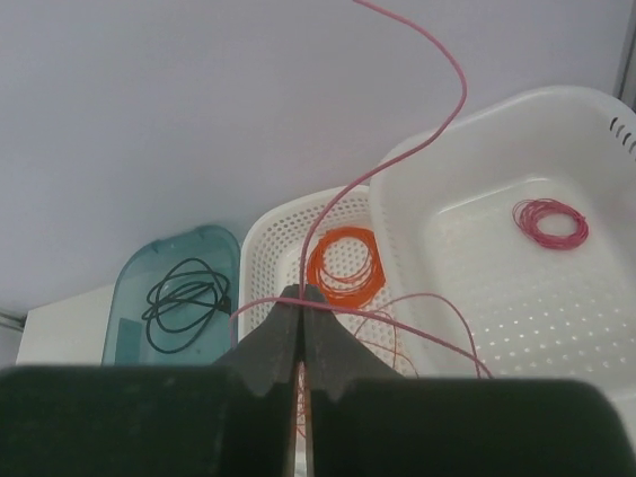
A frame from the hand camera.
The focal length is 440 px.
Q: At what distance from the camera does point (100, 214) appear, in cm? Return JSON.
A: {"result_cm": 68}
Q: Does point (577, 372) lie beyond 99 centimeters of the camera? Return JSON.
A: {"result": false}
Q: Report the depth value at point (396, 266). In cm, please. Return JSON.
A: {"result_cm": 49}
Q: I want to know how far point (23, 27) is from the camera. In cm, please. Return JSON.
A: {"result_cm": 41}
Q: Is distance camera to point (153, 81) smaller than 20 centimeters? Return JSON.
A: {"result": false}
